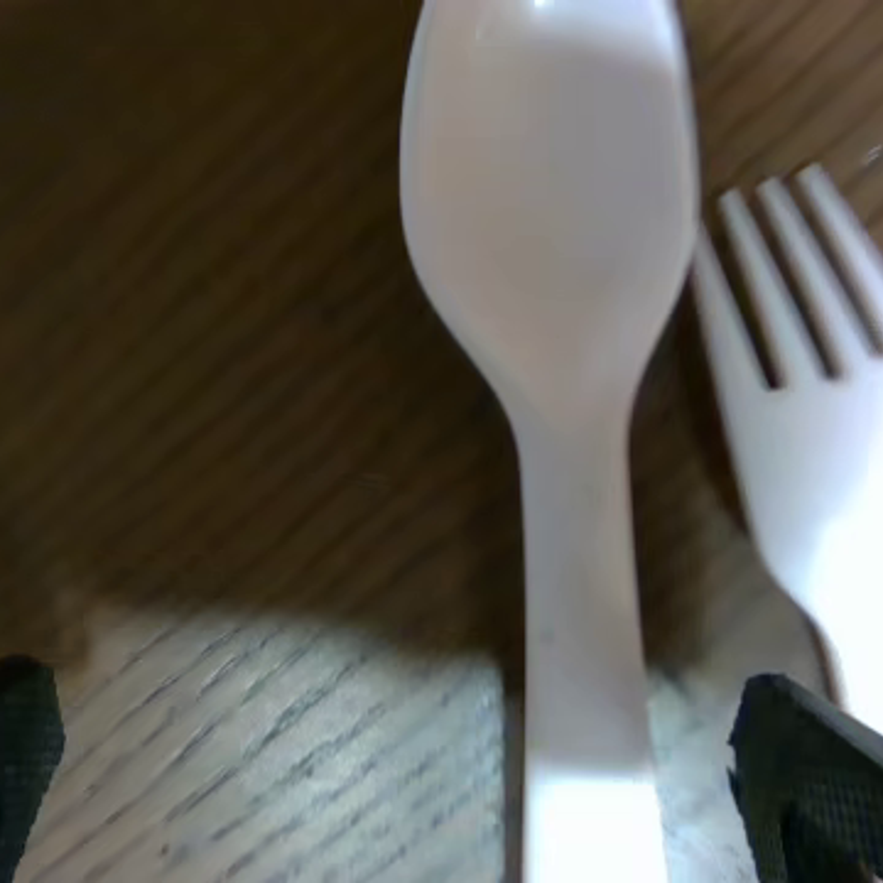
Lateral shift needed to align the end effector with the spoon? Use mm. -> right by 17 millimetres
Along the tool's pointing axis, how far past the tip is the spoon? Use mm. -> 22 millimetres
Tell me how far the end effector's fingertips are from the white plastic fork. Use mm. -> 64 millimetres
